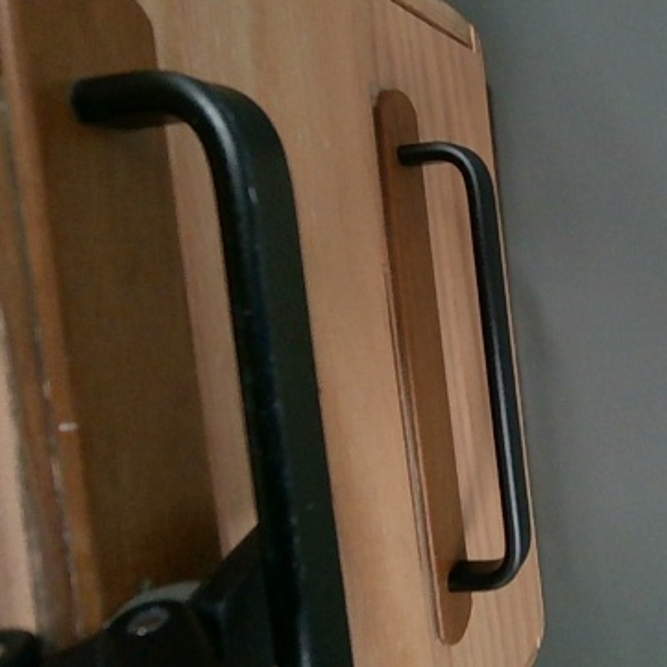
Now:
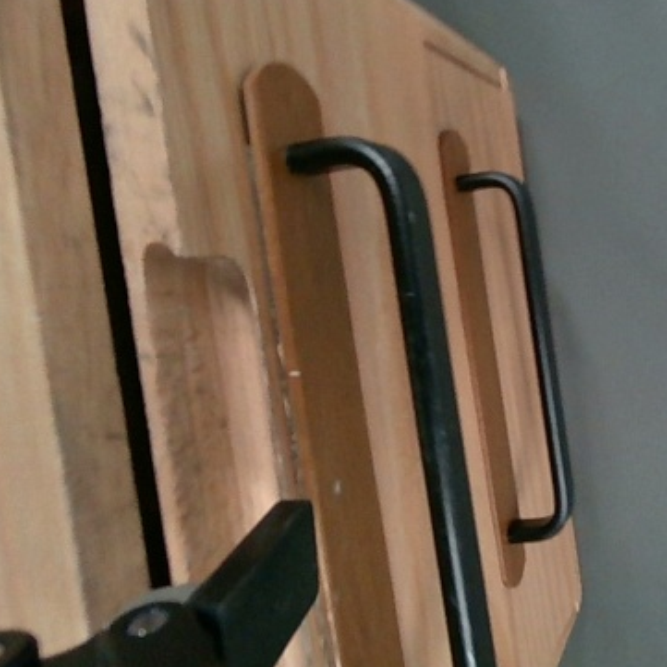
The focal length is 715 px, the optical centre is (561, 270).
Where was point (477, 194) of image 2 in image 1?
[426, 170]
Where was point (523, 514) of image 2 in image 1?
[471, 555]
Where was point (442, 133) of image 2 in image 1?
[382, 93]
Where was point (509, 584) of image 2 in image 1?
[447, 641]
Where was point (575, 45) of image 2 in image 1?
[557, 1]
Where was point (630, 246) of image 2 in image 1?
[613, 237]
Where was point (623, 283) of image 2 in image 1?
[603, 279]
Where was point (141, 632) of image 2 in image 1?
on the gripper
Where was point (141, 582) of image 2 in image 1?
out of view
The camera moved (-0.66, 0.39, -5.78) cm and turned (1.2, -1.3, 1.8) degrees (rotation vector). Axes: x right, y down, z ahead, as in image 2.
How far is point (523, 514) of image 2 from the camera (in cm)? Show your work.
Match in image 1: (471, 555)
Lens distortion: small
Without the rotation = (471, 555) rotated by (-1.2, 1.3, -1.8) degrees = (496, 574)
Shift in y = 574 - 514 = 60 px
Pixels from centre = 574 - 270 = 304 px
Depth = (focal length * move down - pixels from centre * move ahead) / shift = (715 * 0.39 - 304 * (-5.78)) / 60 = (278.85 - (-1757.12)) / 60 = 2035.97 / 60 = 33.9 cm
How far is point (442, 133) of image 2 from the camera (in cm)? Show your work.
Match in image 1: (382, 93)
Lens distortion: small
Without the rotation = (382, 93) rotated by (-1.2, 1.3, -1.8) degrees = (395, 115)
Shift in x = 395 - 442 = -47 px
Pixels from centre = 395 - 561 = -166 px
Depth = (focal length * move right - pixels from centre * move ahead) / shift = (715 * (-0.66) - (-166) * (-5.78)) / (-47) = (-471.9 - 959.48) / (-47) = -1431.38 / (-47) = 30.5 cm
